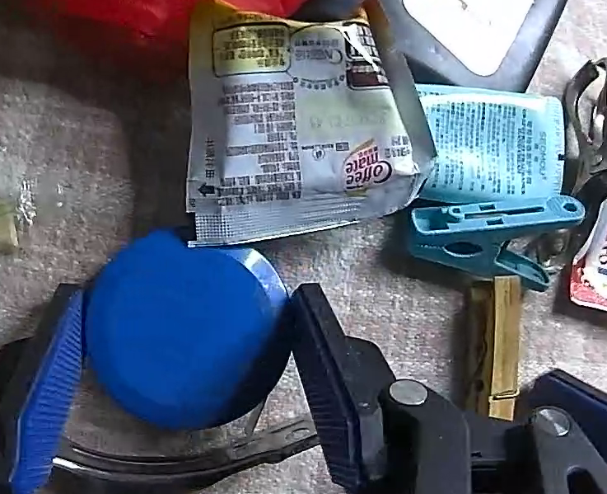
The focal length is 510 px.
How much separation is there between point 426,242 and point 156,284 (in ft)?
0.23

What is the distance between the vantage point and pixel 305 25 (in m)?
0.10

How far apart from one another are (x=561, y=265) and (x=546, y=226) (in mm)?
32

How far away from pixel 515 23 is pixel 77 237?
0.15 m

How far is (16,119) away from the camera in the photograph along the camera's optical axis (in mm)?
111

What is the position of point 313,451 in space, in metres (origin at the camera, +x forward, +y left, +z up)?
(0.126, -0.005, -0.054)

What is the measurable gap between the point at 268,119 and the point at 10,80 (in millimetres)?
72

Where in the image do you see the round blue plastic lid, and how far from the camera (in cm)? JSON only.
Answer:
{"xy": [182, 334], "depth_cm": 10.6}

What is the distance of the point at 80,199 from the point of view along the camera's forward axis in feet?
0.38

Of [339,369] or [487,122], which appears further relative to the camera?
[487,122]

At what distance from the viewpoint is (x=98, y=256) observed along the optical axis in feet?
0.38

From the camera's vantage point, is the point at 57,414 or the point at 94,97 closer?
the point at 57,414

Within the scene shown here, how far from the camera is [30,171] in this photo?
0.366 ft

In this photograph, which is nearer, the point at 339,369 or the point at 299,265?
the point at 339,369

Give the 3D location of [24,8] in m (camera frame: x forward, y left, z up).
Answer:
(0.114, 0.077, 0.066)

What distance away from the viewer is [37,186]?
0.367ft

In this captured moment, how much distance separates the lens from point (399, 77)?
110 millimetres

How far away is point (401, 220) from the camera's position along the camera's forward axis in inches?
5.46
